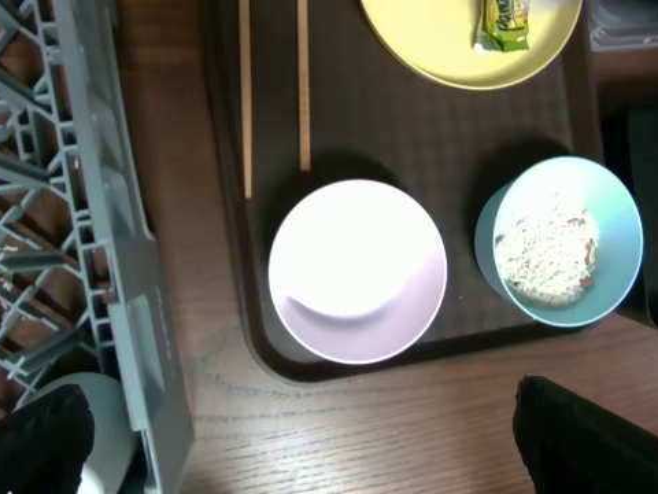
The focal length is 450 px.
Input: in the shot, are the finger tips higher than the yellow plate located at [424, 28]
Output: No.
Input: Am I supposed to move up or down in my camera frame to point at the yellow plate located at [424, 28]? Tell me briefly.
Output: Should be up.
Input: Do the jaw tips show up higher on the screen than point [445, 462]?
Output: Yes.
